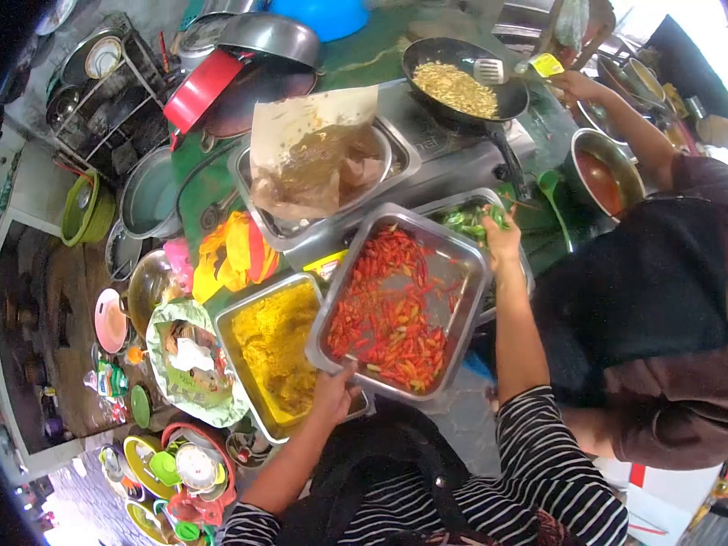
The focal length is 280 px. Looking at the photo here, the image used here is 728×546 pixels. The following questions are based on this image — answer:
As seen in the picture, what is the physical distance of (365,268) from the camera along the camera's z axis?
536mm

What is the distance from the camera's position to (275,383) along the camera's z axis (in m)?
0.583

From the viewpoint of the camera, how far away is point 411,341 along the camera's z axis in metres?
0.521

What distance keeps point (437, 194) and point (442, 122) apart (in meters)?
0.195

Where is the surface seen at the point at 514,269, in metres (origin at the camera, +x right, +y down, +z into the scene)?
(0.231, -0.006, 0.390)

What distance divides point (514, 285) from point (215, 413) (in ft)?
2.661

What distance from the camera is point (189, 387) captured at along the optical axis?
0.719m

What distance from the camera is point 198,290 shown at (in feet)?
2.056

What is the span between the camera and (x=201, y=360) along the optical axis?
699mm

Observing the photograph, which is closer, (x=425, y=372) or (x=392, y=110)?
(x=425, y=372)

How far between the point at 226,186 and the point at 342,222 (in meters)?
0.346

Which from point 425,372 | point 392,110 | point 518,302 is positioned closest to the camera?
point 518,302

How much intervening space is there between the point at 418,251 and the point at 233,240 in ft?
1.267

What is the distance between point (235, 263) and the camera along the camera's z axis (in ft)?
1.829

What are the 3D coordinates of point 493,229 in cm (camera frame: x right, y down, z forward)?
(21.7, -7.4, 43.4)

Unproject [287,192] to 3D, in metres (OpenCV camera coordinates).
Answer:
(-0.141, -0.146, 0.486)

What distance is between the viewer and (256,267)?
600 mm

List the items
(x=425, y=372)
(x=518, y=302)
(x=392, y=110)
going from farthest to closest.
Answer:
(x=392, y=110)
(x=425, y=372)
(x=518, y=302)

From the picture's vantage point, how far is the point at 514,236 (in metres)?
0.422

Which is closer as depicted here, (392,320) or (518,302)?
(518,302)

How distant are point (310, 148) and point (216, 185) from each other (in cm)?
30.6

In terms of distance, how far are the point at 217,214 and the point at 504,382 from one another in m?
0.720
